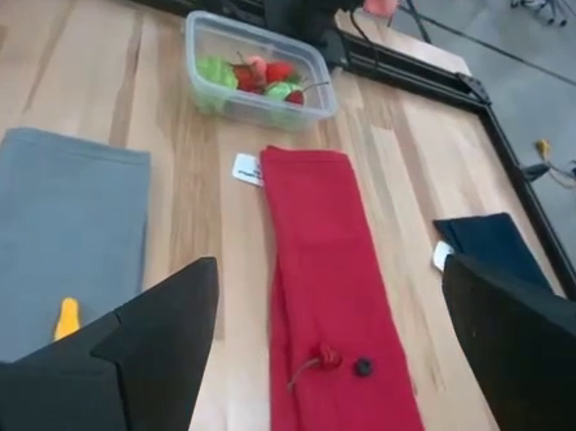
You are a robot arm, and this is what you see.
1. Compute the distance along the gripper's forward axis from the finger tips to the red cloth at pixel 329,306. I need it in centimetres. Tell me briefly.
23 cm ahead.
2. In this wrist-cam shot, should you move up or down to point straight at the red cloth at pixel 329,306? Tell me briefly.
Direction: down.
